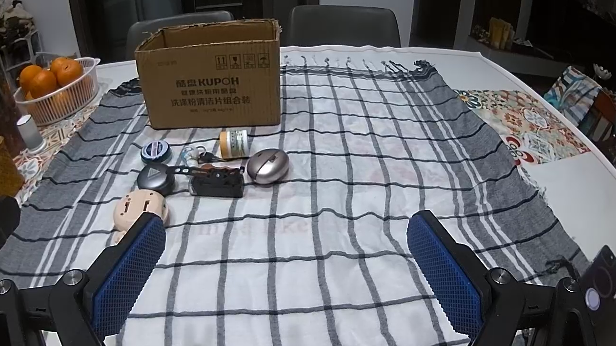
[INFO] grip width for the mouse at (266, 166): 5.7 centimetres.
